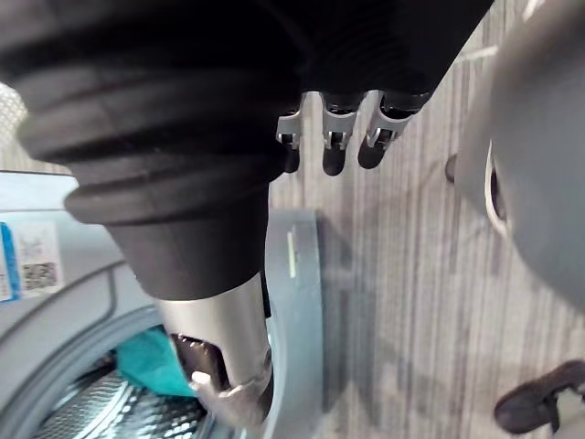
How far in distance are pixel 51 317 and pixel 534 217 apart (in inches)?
13.53

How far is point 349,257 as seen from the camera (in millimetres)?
577

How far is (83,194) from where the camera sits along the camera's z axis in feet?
0.17

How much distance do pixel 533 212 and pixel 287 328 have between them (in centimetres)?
48.1

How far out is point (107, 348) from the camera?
0.883ft

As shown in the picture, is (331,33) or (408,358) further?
(408,358)

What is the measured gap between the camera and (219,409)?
73 mm

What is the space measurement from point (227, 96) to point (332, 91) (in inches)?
1.87

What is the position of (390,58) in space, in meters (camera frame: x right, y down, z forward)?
(0.027, -0.044, 0.070)

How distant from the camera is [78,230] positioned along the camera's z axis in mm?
252

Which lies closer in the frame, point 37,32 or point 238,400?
point 37,32

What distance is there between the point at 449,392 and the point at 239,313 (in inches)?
25.14

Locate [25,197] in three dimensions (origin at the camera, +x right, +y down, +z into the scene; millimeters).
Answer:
(-213, -26, 223)

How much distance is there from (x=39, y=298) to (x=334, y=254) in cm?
48.0

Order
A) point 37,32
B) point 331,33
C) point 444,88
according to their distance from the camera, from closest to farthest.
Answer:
point 37,32 < point 331,33 < point 444,88

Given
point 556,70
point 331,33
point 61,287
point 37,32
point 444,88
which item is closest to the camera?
point 37,32

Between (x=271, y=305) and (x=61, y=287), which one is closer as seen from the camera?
(x=61, y=287)

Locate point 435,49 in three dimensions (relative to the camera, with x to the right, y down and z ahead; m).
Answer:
(0.038, -0.045, 0.069)

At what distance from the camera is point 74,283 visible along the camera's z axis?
9.77 inches

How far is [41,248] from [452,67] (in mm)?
616

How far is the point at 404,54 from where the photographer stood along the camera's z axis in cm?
6.9

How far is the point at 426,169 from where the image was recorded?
0.50m

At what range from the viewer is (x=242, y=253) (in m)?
0.06
